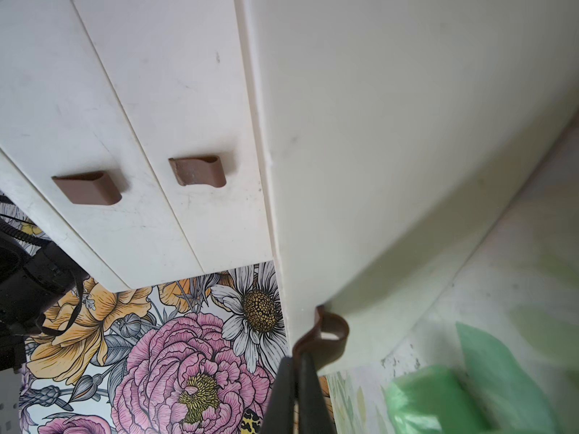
In the real scene, pixel (185, 352) and pixel (170, 331) are separated by 2.3in, point to point.
The estimated depth of pixel (48, 154) from the camera is 6.3in.
The distance between the lens and pixel (170, 331) is 23.1in.
Pixel (520, 390) appears at a camera distance of 3.2in.
Pixel (374, 393) is at a depth of 9.0in.
Relative to the camera, pixel (185, 352) is deeper than pixel (445, 360) by 18.1in.
The distance from pixel (374, 393) to pixel (114, 216) is 10.8in.
